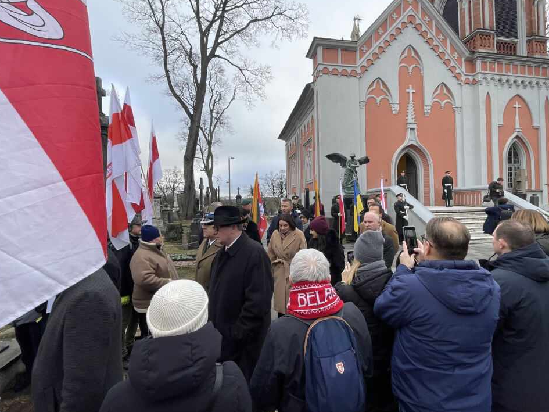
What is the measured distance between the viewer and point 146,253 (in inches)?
143

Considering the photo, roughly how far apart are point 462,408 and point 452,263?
714 mm

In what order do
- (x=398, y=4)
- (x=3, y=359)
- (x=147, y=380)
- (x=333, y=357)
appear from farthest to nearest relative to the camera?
(x=398, y=4)
(x=3, y=359)
(x=333, y=357)
(x=147, y=380)

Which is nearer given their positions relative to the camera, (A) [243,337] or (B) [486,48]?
(A) [243,337]

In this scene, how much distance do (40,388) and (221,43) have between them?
2070 cm

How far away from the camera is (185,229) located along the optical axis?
1605 centimetres

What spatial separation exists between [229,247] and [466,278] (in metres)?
1.72

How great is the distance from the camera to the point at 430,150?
57.4 feet

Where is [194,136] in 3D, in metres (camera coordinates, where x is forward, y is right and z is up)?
(19.70, -4.63, 4.02)

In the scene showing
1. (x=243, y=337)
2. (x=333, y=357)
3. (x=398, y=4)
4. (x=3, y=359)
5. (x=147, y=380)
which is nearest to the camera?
(x=147, y=380)

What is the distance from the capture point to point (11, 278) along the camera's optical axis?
124cm

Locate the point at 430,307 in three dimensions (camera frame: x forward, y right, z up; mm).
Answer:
(1656, 791, -513)

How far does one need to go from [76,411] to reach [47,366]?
0.26 metres

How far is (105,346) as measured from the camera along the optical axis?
5.61 ft

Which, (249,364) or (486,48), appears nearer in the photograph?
(249,364)

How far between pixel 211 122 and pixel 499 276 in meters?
32.5

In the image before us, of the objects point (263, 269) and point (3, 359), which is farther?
point (3, 359)

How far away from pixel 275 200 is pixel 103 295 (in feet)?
174

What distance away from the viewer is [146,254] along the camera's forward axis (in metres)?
3.61

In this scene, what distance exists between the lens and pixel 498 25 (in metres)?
18.7

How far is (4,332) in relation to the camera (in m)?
5.00

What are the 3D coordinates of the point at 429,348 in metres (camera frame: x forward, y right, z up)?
(1.67, 0.79, -0.73)

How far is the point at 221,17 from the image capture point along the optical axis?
18969 millimetres
